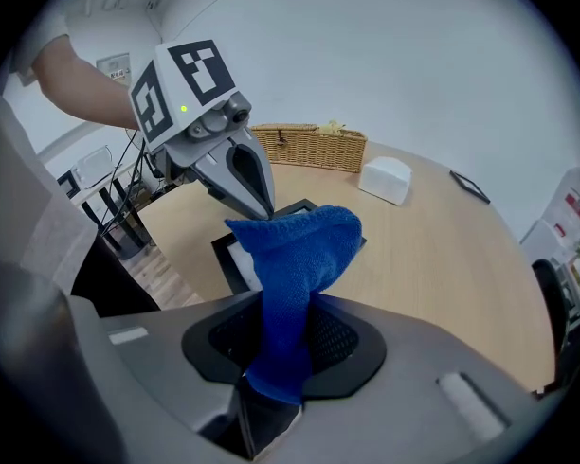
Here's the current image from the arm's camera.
What's the distance to the blue cloth at (292,256) from the camera position? A rough figure will do.
Answer:
3 inches
Now determine: pixel (318,101) or pixel (300,315), which is farther from the camera?
Answer:
Pixel (318,101)
Of pixel (341,226) and pixel (394,243), which sits deeper in the scene?
Answer:
Pixel (394,243)
